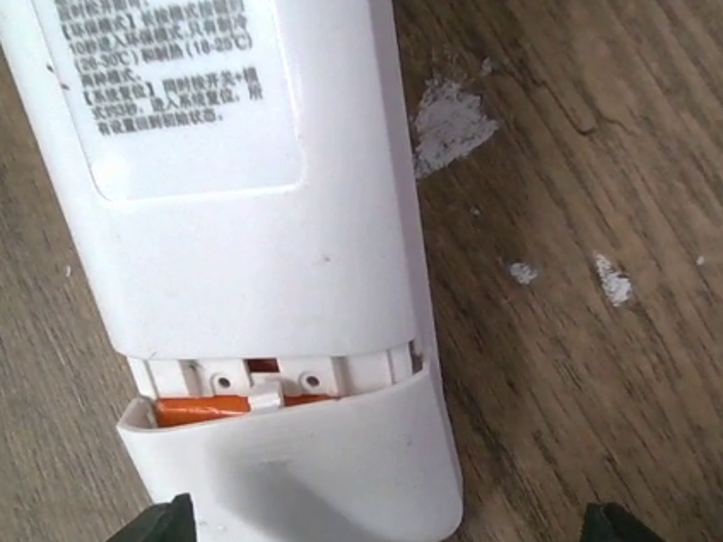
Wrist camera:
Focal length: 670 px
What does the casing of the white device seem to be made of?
Plastic
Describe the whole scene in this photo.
A white remote control lies face down on a brown wood-grain surface that has several pale worn patches. Its lower cover has slid partly open, showing something orange inside, and a label with Chinese text is on its back. Dark tips, probably the gripper's, show at the bottom edge.
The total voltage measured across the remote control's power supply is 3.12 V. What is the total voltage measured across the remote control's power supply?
The measured total voltage is 3.12 V.
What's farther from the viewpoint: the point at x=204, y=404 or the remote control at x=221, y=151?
The point at x=204, y=404.
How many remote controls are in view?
One
